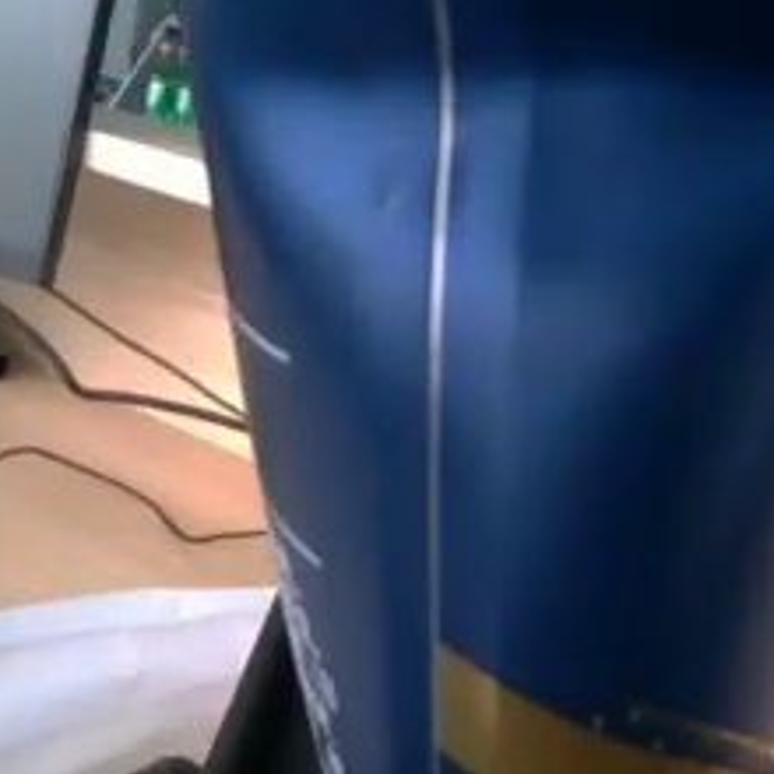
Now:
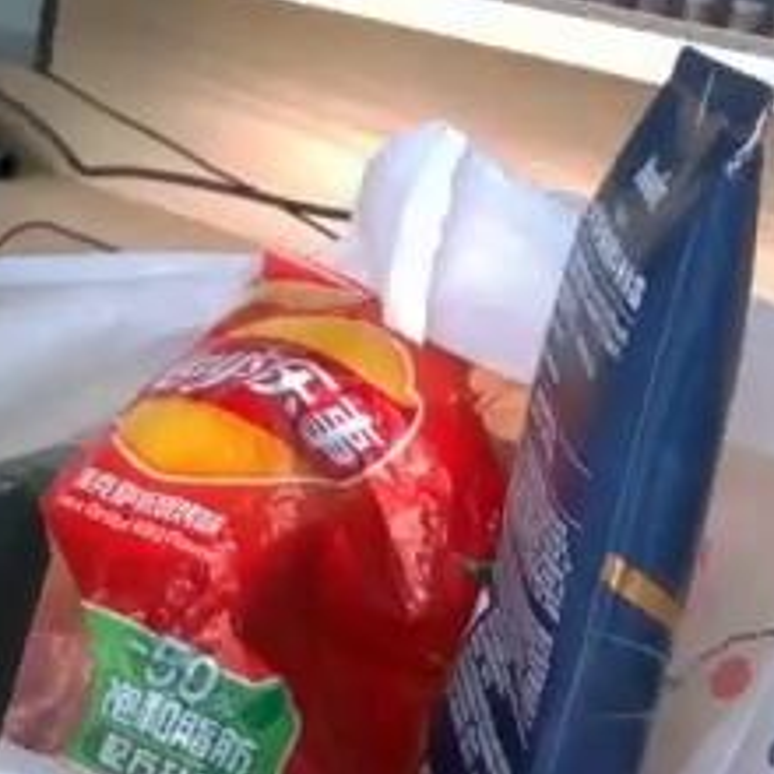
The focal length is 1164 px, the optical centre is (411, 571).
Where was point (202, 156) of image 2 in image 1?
[209, 388]
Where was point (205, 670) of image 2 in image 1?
out of view
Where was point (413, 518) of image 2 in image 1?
out of view
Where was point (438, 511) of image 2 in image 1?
out of view
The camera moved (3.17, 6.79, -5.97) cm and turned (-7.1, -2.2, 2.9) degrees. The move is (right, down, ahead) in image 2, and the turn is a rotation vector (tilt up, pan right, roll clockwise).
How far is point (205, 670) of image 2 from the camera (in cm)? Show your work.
Same point in image 1: out of view, so can't triangulate
Estimated depth ≈ 24.1 cm
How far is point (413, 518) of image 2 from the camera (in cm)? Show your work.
Same point in image 1: out of view, so can't triangulate
Estimated depth ≈ 27.4 cm
